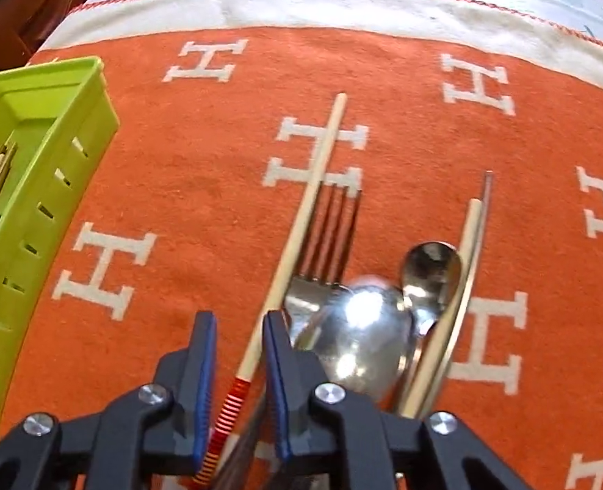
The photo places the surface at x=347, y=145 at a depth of 17.9 cm.
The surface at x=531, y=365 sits 13.2 cm from the camera.
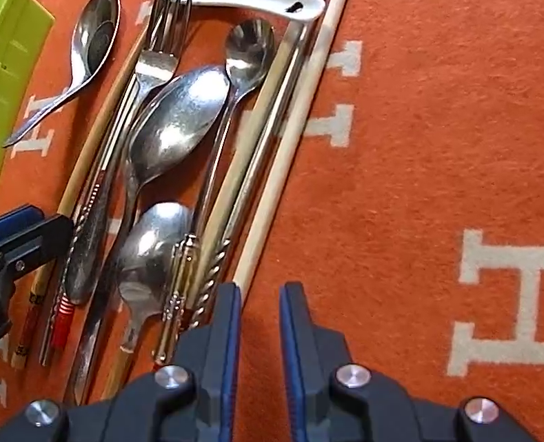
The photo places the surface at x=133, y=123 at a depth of 17.8 cm.
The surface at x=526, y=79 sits 11.9 cm from the camera.
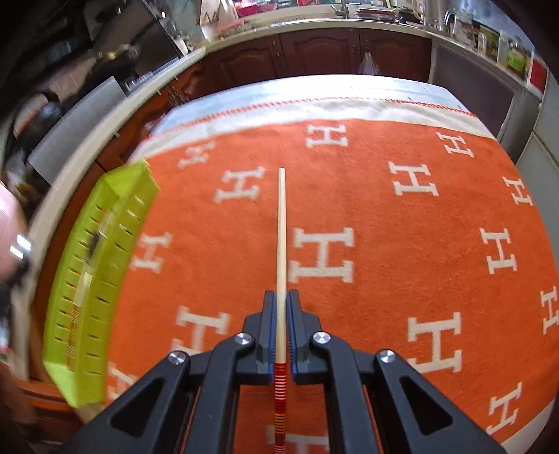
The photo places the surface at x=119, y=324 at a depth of 16.0 cm.
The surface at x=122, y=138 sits 38.0 cm from the camera.
